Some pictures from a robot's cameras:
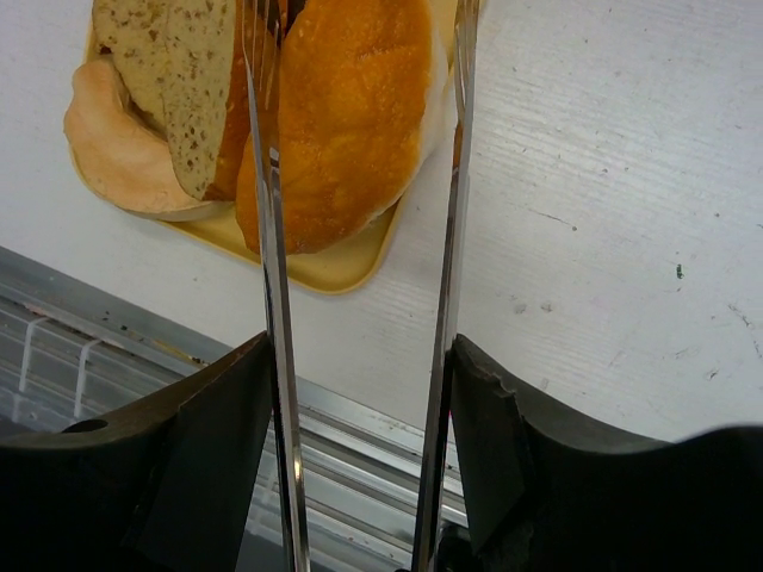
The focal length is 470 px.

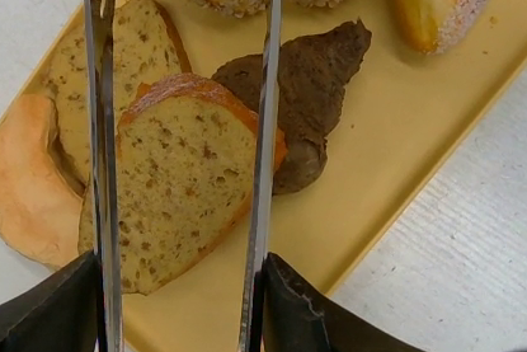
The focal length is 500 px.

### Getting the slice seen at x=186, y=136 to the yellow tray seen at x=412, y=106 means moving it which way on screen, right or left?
Right

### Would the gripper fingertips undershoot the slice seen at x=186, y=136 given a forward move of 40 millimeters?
Yep

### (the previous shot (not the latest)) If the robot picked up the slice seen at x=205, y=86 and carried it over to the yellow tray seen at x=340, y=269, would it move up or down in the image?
Down

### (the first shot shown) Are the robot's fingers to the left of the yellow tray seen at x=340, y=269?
Nope

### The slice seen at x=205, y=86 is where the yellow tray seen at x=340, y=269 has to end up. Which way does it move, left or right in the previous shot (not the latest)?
Left

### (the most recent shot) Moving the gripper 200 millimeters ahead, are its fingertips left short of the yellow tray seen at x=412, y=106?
Nope

